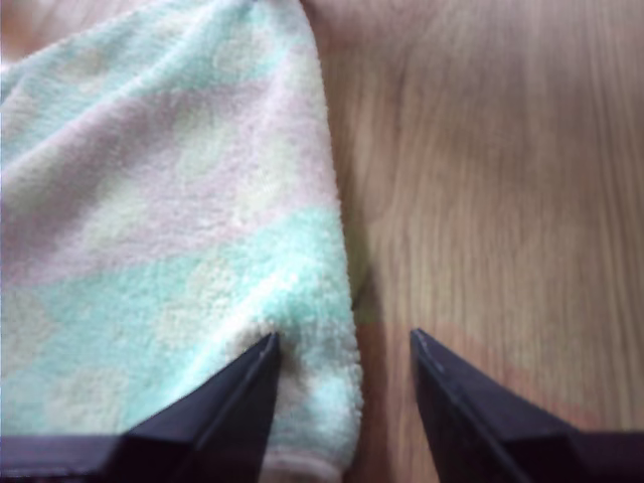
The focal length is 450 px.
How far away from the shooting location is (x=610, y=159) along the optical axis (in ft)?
0.473

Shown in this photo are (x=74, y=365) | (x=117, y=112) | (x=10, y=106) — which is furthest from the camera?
(x=10, y=106)

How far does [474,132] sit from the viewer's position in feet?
0.538

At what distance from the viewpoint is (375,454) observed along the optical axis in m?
0.130

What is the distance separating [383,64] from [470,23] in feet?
0.124

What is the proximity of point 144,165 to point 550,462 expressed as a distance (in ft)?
0.571

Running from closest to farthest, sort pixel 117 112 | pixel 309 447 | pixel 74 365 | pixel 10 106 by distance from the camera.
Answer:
pixel 309 447
pixel 74 365
pixel 117 112
pixel 10 106

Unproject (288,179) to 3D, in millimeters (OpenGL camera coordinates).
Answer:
(-14, 24, -159)

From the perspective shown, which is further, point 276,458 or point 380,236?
point 380,236

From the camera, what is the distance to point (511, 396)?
0.300 feet

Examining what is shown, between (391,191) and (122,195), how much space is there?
0.106 meters

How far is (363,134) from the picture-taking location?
0.589 feet

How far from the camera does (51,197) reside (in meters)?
0.182

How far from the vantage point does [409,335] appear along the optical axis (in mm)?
141

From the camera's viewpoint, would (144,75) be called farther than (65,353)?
Yes

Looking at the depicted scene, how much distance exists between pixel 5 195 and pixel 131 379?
99 mm

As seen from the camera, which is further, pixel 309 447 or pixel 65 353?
pixel 65 353

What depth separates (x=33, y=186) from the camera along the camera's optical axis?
0.183 m

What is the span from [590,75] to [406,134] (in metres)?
0.065

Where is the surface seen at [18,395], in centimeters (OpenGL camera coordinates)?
(-10.7, -5.1, -15.7)

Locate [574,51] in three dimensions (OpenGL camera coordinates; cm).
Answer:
(8.9, 7.1, -16.5)

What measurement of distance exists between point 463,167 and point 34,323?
6.37 inches

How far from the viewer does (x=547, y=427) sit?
0.080m
